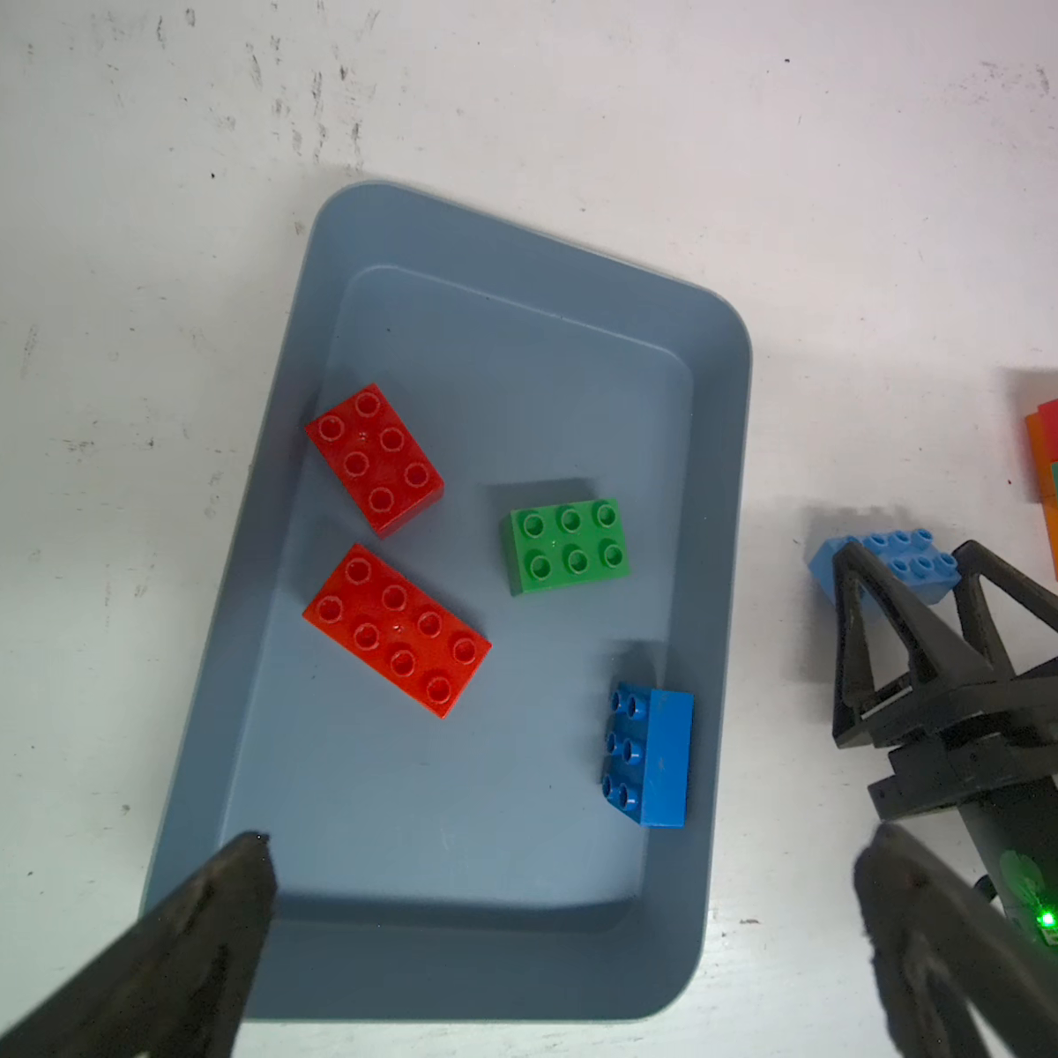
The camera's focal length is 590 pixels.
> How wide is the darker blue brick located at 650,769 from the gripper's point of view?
Roughly 3.3 cm.
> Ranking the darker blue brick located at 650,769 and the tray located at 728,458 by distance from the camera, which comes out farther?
The tray.
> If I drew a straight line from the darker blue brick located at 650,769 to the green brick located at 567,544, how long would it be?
Roughly 8.9 cm.
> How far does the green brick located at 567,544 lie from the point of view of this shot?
Roughly 24.6 cm.
